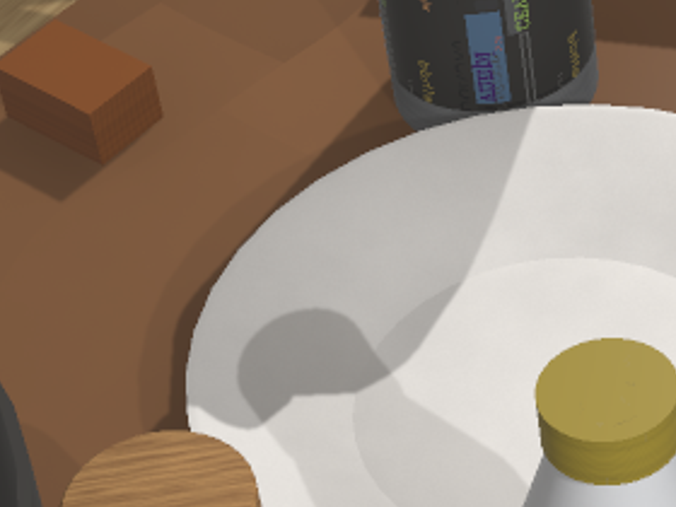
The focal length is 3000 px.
- the depth at the plate near (510, 266) in millimeters? Answer in a sentence.
- That's 842 mm.
- how far between the point at (201, 503) and the plate near (510, 266)
(in millimeters) Tell me briefly.
- About 186 mm apart.
- How far away does the point at (201, 503) sit from the point where this was shot in millimeters? Answer in a sentence.
- I'd say 682 mm.
- What's the camera's distance to the point at (290, 92) in millimeters? Tell me briefly.
- Somewhere near 918 mm.
- Can you measure the point at (290, 92) to the point at (583, 322) in millimeters? Tell me briefly.
- 143 mm or so.
- From the camera, how far is the point at (614, 189) in millimeters? Answer in a sentence.
- It's about 846 mm away.
- Is the point at (336, 261) less than 300 mm out from the lens? (Y/N)
- N.
- How far into the scene is the point at (583, 322), counting from the camera in millimeters? Tell me briefly.
- Looks like 821 mm.
